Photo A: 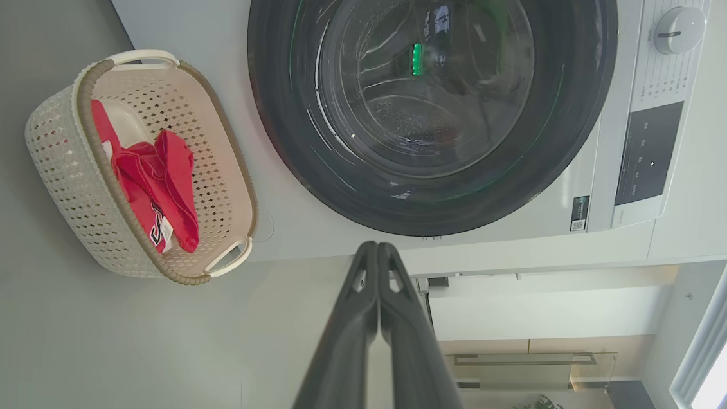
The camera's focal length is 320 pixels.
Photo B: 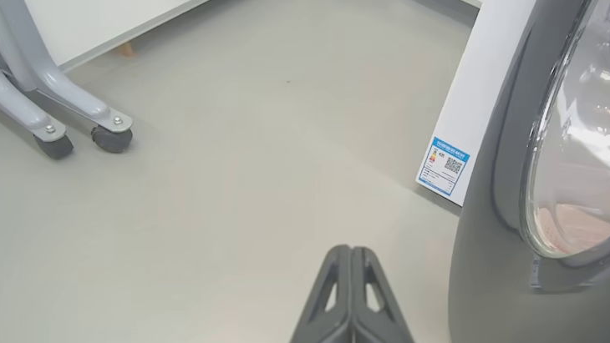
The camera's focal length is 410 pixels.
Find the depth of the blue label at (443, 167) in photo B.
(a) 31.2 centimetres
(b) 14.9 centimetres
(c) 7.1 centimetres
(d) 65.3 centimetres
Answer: (d) 65.3 centimetres
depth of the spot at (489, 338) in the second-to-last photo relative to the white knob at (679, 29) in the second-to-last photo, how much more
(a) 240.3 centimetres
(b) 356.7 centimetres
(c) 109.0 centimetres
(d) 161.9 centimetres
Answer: (b) 356.7 centimetres
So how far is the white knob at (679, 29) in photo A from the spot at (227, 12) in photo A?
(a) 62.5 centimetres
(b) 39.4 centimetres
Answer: (a) 62.5 centimetres
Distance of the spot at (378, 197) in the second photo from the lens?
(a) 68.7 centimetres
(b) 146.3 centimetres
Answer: (a) 68.7 centimetres
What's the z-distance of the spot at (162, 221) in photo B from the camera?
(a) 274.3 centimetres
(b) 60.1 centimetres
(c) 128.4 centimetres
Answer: (b) 60.1 centimetres
